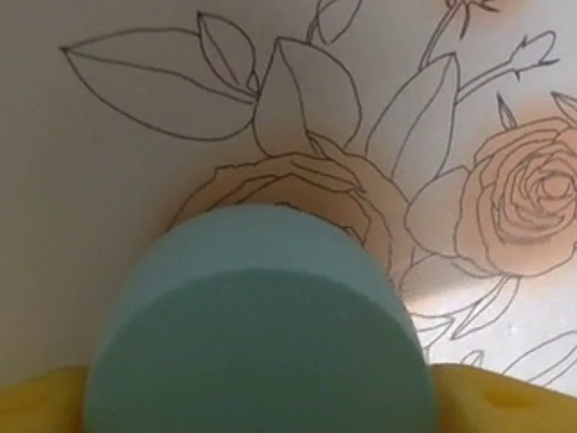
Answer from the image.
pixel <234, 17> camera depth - 8.8 cm.
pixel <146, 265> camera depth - 8.7 cm.
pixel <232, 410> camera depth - 7.5 cm.
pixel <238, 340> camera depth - 7.4 cm.
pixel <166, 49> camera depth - 8.8 cm.
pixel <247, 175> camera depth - 9.7 cm.
